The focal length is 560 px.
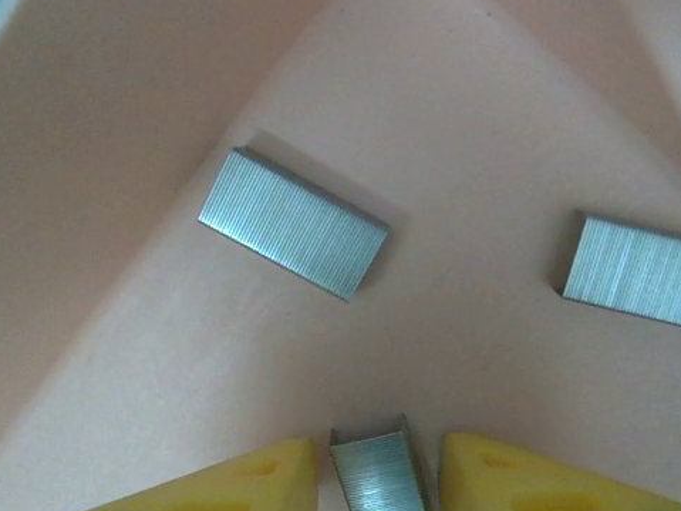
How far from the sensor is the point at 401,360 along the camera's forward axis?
0.091 metres

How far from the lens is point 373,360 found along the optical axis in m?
0.092

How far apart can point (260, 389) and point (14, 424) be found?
4.7 cm

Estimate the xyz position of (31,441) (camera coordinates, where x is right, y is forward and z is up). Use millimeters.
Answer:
(-56, 104, -34)

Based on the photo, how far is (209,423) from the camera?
0.322 ft

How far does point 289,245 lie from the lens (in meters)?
0.085

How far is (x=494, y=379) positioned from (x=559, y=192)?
0.104 feet

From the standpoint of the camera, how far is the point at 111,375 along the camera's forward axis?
0.099 m

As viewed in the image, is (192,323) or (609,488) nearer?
(609,488)

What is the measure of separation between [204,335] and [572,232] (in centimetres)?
6.2

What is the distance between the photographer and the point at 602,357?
86 millimetres

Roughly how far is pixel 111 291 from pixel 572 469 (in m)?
0.077

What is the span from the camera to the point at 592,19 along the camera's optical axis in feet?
0.246

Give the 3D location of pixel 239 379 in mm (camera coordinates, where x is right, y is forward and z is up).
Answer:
(-17, 95, -21)

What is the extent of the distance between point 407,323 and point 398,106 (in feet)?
0.112

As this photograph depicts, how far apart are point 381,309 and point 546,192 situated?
0.031m

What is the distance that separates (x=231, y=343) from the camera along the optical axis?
94 mm

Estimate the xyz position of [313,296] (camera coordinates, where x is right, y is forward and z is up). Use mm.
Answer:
(-4, 91, -7)

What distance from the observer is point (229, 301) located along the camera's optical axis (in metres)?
0.092

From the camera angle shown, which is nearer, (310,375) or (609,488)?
(609,488)
